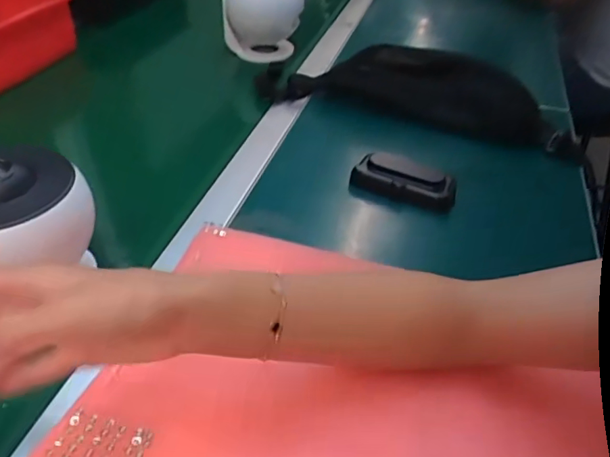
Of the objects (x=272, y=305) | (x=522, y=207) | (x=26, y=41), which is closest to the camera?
(x=272, y=305)

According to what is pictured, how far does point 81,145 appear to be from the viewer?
1038mm

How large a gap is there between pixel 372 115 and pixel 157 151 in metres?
0.629

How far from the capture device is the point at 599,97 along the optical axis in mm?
1067

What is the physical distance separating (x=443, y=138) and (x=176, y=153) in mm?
681

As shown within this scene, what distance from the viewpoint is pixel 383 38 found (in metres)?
0.870

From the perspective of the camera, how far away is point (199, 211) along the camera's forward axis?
19.92 inches

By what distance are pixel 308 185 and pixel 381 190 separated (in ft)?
0.250

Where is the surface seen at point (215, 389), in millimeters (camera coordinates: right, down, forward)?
(-58, 104, 342)

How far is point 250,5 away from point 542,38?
57.6 cm

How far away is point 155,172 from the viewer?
1167mm

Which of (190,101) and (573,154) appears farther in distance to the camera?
(190,101)

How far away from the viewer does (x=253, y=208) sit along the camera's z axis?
520mm

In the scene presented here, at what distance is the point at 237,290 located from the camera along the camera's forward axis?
0.290 metres

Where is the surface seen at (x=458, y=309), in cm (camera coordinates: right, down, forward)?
(9.9, 5.2, 34.3)

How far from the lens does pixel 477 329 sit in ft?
1.126

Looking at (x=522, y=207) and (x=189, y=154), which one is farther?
(x=189, y=154)

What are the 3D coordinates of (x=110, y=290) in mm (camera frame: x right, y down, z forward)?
(-95, 30, 258)

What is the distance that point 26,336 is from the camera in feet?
0.783

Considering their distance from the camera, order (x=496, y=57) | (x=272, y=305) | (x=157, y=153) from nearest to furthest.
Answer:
(x=272, y=305)
(x=496, y=57)
(x=157, y=153)

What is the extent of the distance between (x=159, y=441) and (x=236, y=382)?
0.058 metres

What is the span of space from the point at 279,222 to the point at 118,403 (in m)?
0.238

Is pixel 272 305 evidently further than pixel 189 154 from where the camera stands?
No
